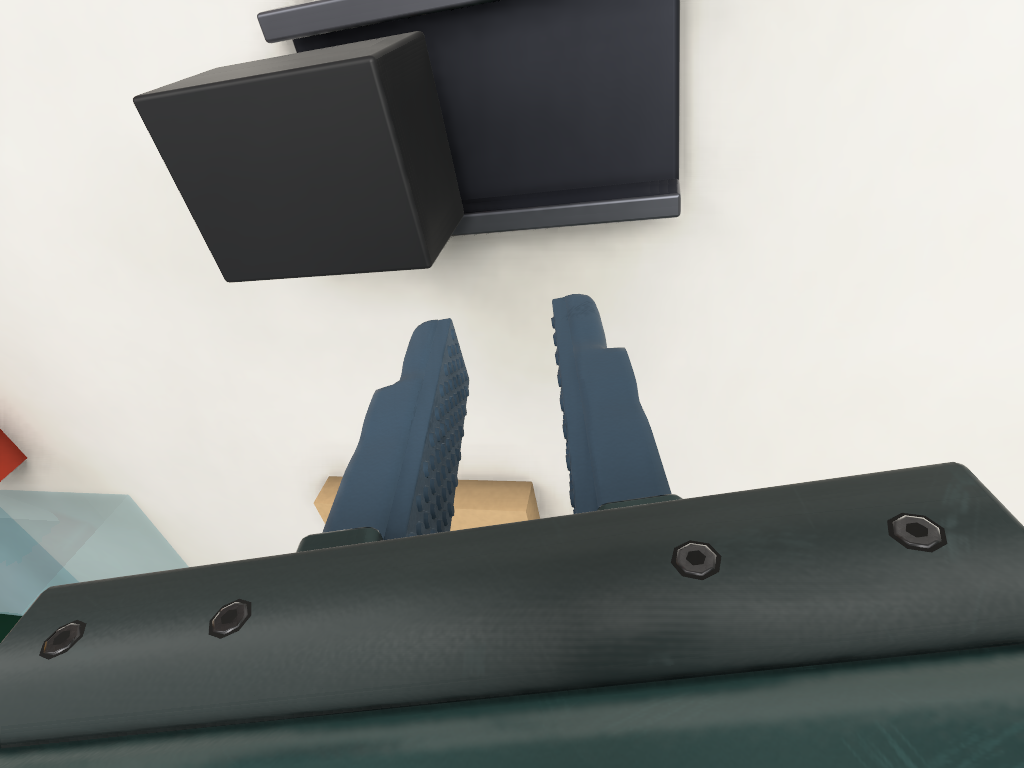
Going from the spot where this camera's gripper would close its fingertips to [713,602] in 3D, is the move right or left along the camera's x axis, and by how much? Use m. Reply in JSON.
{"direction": "right", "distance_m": 0.019}

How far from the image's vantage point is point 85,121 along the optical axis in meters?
0.336

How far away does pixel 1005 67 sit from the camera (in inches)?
9.51

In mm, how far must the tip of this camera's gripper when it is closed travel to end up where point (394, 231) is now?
102

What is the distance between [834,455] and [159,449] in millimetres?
551

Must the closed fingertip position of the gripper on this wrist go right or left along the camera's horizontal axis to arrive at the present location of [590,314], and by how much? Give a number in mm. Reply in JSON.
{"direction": "right", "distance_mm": 19}

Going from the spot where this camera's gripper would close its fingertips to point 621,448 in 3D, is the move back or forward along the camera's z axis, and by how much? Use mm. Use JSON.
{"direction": "back", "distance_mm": 60}

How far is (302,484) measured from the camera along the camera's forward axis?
0.517 metres

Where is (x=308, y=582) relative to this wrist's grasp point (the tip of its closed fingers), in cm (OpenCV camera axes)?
(-2.2, 3.4, -8.6)

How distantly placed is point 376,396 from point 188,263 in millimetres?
334

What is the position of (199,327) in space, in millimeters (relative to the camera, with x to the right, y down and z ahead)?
(-227, -41, 421)

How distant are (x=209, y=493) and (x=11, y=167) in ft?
1.007

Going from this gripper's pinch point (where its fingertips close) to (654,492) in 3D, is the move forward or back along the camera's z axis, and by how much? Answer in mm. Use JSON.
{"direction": "back", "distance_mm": 69}

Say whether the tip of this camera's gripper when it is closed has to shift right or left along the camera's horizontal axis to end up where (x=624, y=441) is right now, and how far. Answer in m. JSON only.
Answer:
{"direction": "right", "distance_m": 0.019}

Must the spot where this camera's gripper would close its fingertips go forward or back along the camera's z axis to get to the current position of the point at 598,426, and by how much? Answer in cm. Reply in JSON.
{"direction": "back", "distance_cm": 5.4}

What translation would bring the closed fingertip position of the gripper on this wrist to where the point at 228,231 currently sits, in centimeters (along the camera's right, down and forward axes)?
(-11.8, -5.3, 9.1)

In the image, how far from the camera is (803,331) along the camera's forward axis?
0.333 meters

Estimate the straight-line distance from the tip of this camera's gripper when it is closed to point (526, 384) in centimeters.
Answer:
24.5

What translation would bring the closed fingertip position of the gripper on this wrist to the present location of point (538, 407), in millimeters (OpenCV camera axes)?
(19, 28, 255)

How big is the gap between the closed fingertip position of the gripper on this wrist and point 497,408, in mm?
265
